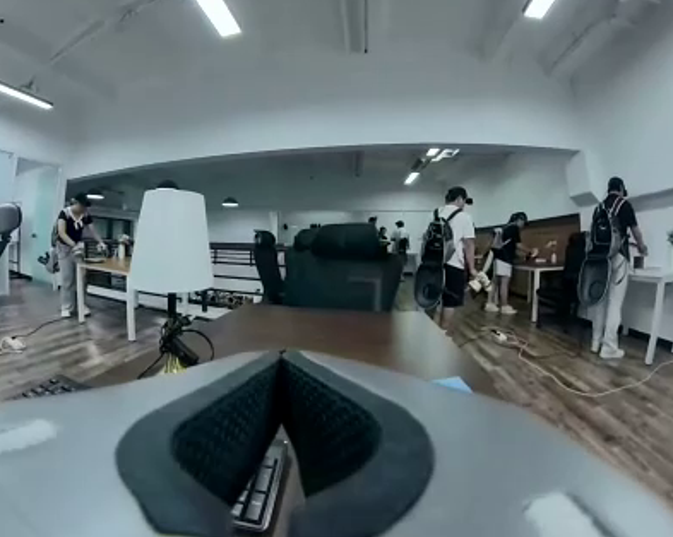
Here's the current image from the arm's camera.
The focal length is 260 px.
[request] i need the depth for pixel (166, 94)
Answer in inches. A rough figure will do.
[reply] 110 in.
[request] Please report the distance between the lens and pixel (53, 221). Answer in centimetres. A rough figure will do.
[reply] 296 cm.
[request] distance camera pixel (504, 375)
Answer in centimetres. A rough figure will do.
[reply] 215 cm.
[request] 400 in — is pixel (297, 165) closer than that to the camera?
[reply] Yes.
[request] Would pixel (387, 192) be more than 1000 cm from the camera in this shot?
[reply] No.
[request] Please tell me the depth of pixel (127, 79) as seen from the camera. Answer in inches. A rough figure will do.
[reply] 101 in.
